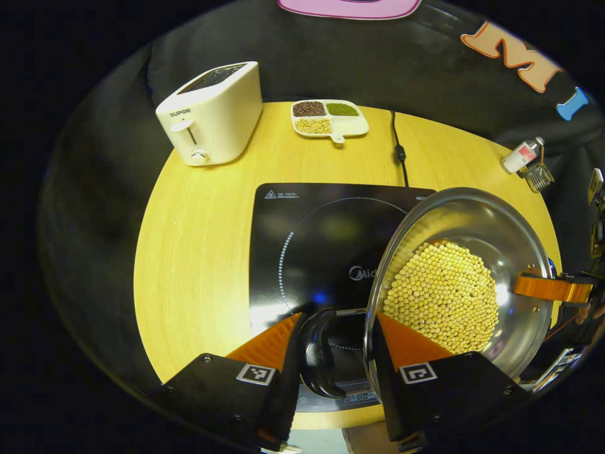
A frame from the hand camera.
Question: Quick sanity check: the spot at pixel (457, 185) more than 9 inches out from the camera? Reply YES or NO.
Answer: YES

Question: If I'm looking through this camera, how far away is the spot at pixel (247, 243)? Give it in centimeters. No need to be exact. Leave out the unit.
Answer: 26

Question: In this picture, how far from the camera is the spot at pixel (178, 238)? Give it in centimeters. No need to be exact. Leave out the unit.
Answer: 26

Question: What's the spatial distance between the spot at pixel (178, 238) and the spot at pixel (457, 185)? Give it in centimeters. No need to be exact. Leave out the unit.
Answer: 52

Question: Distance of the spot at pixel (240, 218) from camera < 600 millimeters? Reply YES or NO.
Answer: YES

